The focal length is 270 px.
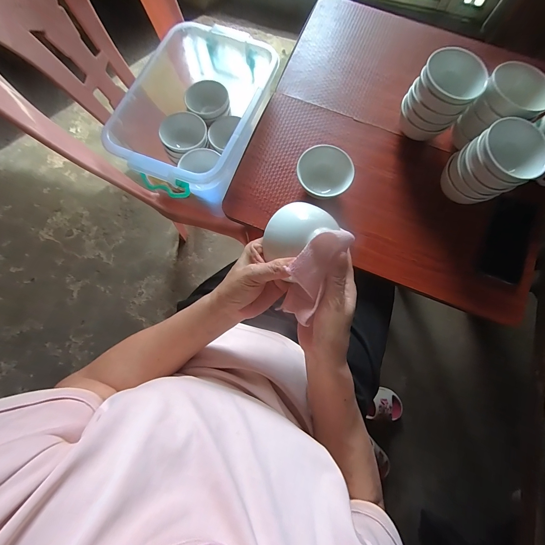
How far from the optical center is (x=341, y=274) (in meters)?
0.282

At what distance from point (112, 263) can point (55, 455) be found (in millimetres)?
966

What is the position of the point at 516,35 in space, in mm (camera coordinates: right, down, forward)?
(948, -918, 1028)

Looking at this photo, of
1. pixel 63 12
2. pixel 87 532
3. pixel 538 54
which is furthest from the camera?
pixel 538 54

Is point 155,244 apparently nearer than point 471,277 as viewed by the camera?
No

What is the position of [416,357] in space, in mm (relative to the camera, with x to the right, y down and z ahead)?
(518, 306, 957)

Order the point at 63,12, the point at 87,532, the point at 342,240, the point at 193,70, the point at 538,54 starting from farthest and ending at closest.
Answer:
the point at 538,54 → the point at 193,70 → the point at 63,12 → the point at 342,240 → the point at 87,532

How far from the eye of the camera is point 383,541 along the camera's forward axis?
0.855 ft

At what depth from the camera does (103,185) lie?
105.3 cm

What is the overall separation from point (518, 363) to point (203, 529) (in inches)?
40.19

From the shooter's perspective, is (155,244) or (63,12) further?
(155,244)

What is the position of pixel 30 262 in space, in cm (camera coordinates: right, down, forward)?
(-90.2, -3.8, 98.7)

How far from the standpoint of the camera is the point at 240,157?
0.514 meters

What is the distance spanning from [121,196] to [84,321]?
19.39 inches

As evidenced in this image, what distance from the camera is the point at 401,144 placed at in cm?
52.8

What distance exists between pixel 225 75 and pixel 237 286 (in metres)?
0.551

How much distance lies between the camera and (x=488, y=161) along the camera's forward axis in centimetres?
39.3

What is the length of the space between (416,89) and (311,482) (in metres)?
0.581

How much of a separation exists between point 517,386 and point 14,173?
192.2cm

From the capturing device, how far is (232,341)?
0.389 m

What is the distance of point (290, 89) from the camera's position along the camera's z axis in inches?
21.48

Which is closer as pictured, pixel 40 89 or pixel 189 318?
pixel 189 318

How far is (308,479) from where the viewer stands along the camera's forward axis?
24.1cm
